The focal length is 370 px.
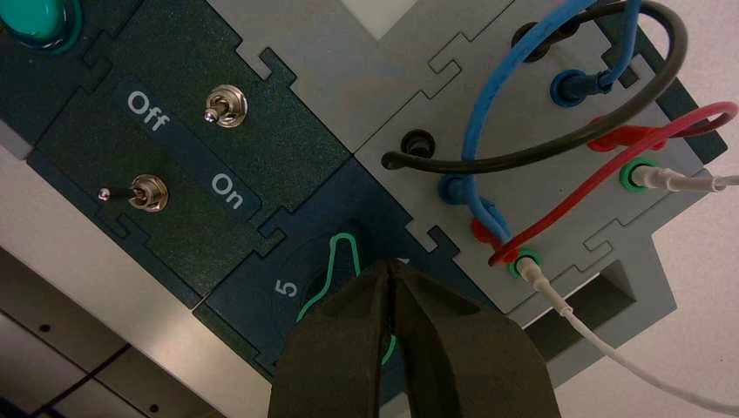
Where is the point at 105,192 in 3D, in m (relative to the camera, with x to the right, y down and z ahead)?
(-0.098, -0.007, 0.140)

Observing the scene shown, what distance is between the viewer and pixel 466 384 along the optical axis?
69 mm

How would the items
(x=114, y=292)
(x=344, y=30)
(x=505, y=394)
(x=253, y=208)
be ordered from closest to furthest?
(x=505, y=394)
(x=344, y=30)
(x=253, y=208)
(x=114, y=292)

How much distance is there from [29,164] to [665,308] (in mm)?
287

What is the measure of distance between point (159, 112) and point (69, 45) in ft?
0.14

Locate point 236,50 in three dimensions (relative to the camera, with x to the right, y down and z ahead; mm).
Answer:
(-50, -63, 145)

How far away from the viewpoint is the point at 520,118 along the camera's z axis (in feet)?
0.47

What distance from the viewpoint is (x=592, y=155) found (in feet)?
0.48

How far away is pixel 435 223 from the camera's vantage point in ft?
0.52

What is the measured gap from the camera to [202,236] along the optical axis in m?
0.17

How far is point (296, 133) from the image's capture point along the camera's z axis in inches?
5.95

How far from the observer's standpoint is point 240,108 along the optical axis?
149mm

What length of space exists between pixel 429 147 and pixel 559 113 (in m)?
0.05

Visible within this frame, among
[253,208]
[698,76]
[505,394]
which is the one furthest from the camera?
[698,76]

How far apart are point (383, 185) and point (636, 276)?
0.380ft

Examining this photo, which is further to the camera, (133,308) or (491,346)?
(133,308)

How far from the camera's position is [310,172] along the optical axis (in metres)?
0.15

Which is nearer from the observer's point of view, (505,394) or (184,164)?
(505,394)

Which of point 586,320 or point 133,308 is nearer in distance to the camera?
point 586,320

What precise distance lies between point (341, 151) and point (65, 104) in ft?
0.39

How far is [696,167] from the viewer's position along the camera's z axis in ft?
0.48

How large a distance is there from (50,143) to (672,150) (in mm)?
257

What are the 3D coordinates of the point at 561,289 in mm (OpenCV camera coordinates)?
(87, 34, 161)
